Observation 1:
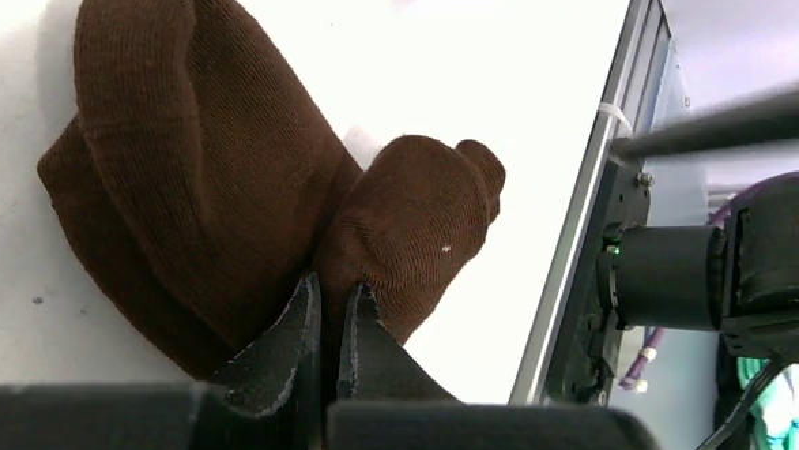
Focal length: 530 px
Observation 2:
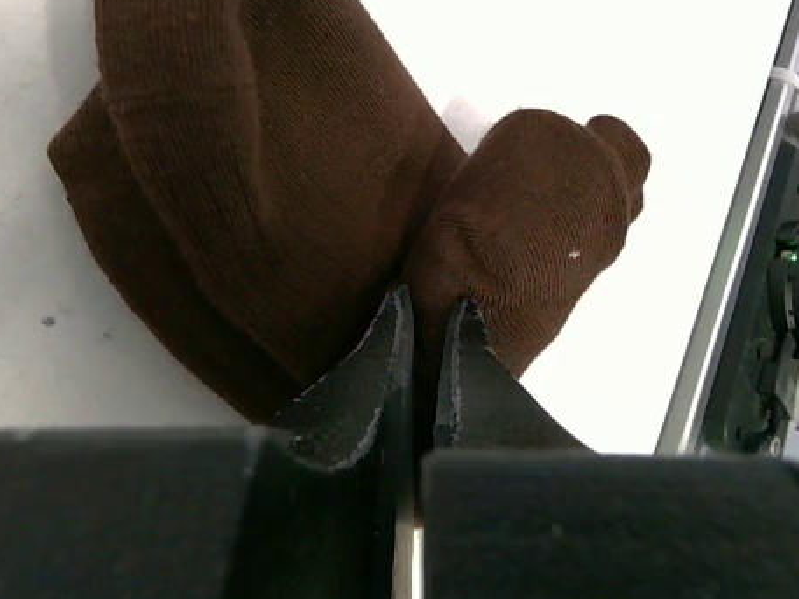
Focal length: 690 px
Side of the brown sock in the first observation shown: left.
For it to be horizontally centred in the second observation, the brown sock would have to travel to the right.
